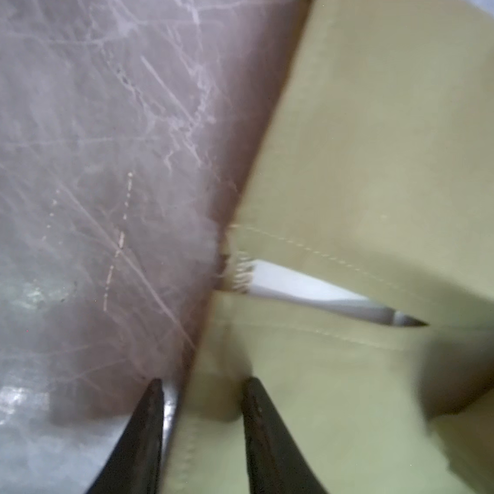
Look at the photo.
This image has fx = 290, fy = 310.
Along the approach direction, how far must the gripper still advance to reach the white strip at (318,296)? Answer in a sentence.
The approach-axis offset between the TCP and the white strip at (318,296) is 2.1 cm.
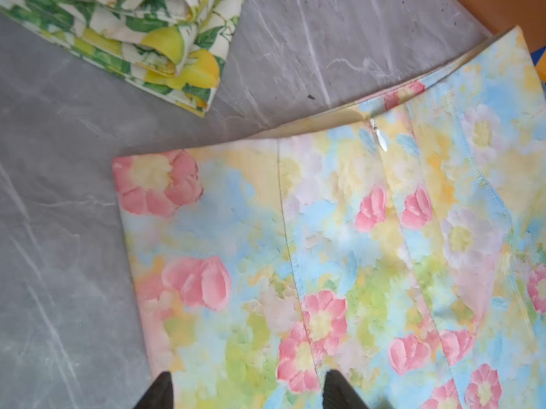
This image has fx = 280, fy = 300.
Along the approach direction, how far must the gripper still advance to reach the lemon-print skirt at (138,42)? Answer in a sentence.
The approach-axis offset between the TCP and the lemon-print skirt at (138,42) is 9.7 cm.
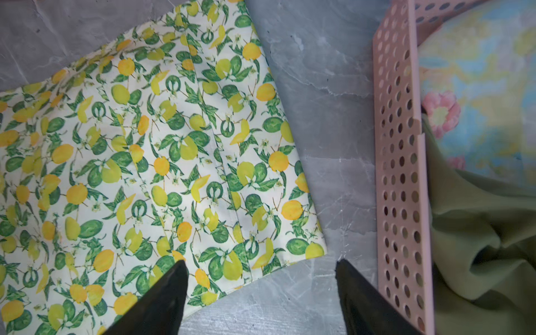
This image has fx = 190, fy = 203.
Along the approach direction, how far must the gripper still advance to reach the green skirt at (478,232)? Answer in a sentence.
The approach-axis offset between the TCP and the green skirt at (478,232) is 3.5 cm.
